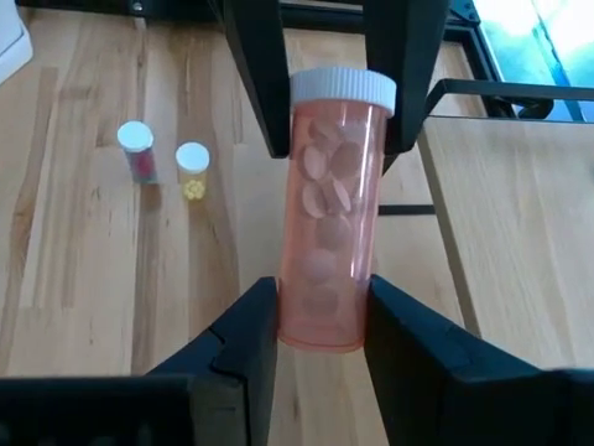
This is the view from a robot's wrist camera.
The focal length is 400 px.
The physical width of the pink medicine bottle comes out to 2.4 cm.
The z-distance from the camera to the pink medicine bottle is 10.3 cm.
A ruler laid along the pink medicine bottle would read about 7.0 cm.
